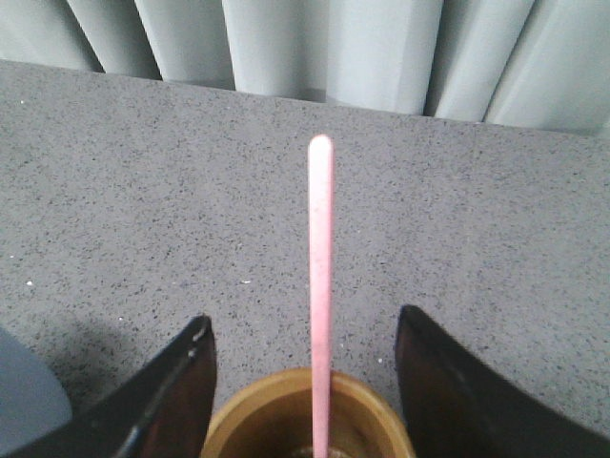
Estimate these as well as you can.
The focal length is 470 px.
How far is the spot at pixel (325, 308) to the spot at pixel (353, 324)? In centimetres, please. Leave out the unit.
17.0
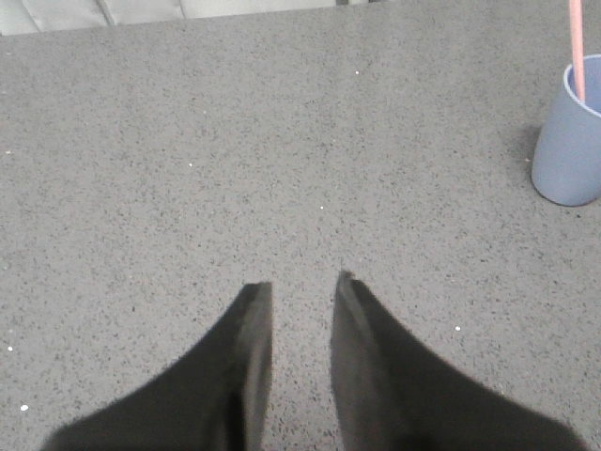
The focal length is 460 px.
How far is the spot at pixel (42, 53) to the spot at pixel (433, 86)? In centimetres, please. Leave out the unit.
46.1
